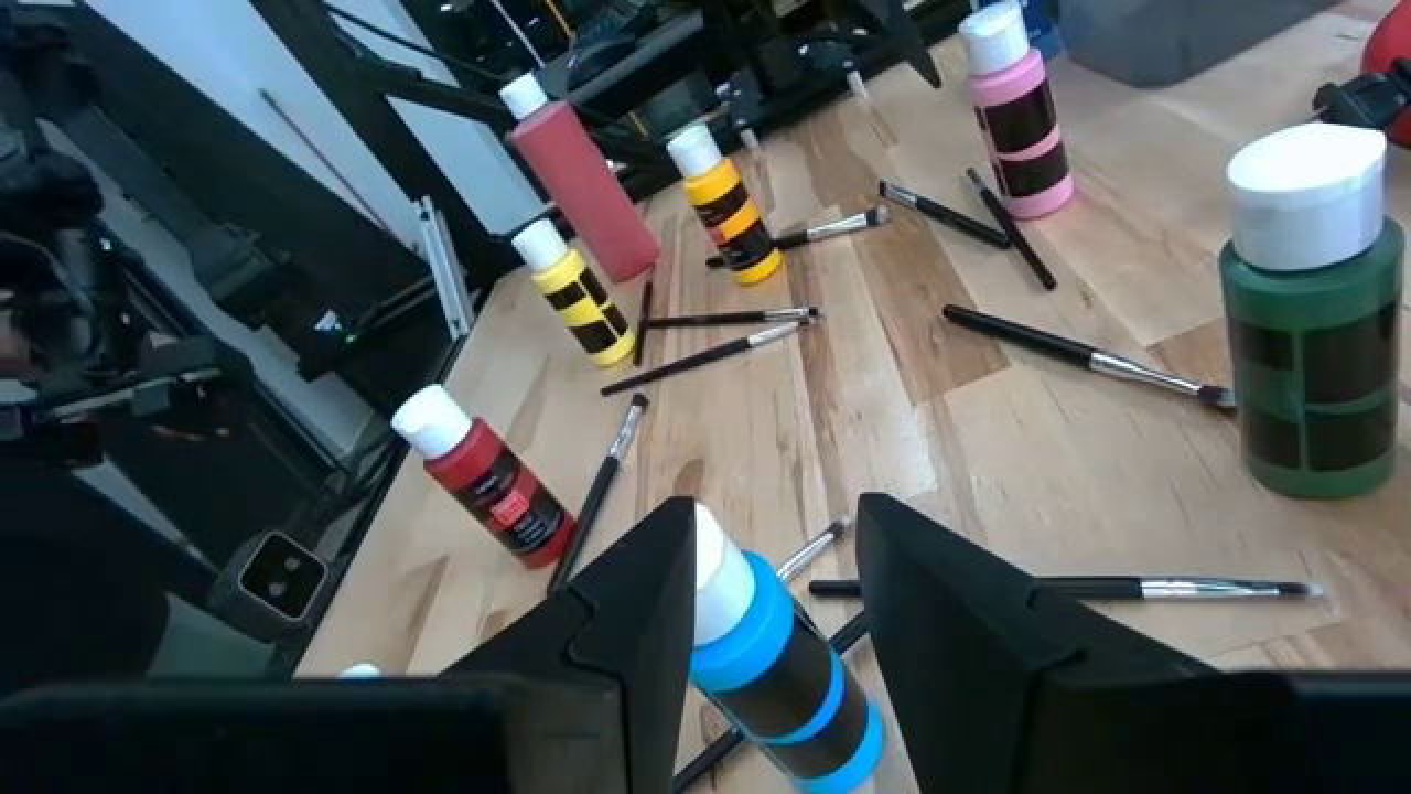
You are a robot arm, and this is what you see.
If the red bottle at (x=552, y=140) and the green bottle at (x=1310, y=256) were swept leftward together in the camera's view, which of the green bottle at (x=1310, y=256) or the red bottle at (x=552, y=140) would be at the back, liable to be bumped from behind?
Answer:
The green bottle
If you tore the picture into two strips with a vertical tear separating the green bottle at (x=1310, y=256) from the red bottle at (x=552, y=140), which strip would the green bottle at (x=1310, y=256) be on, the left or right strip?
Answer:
Right
